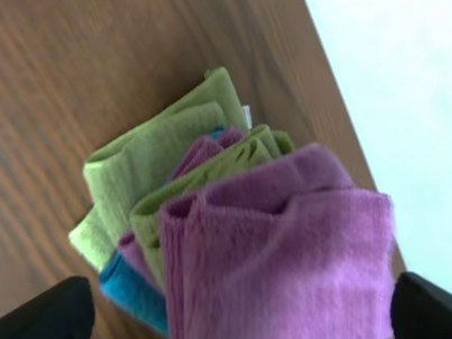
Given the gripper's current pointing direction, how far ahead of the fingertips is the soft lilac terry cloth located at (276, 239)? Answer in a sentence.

The forward distance from the fingertips along the gripper's axis to the soft lilac terry cloth located at (276, 239) is 6.2 cm.

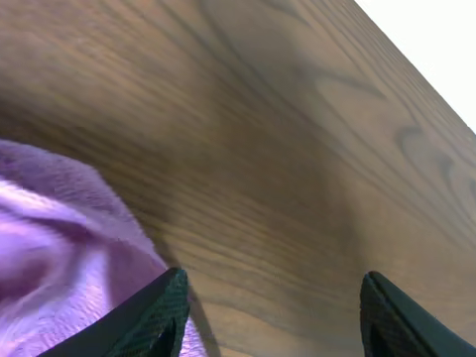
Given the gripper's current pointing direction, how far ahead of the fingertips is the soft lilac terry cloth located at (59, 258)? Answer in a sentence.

The forward distance from the fingertips along the gripper's axis to the soft lilac terry cloth located at (59, 258) is 6.2 cm.

